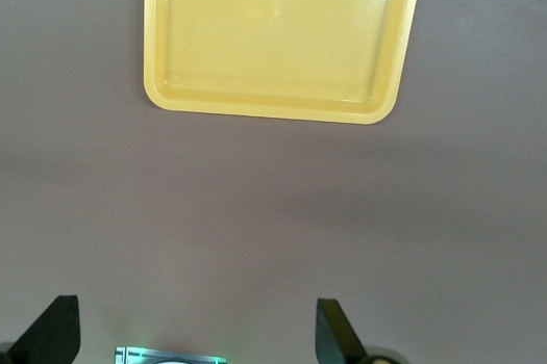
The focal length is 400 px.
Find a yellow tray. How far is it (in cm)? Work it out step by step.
Pixel: (279, 8)
Edges: (145, 14), (412, 16)
Apparent span = sqrt((412 - 145)^2 + (16 - 14)^2) = 267 px
True span: about 33.2 cm
Depth = focal length * true span / apparent span = 400 * 33.2 / 267 = 49.7 cm
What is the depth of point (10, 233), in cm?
62.7
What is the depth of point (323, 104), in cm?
55.2
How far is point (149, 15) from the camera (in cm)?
49.6
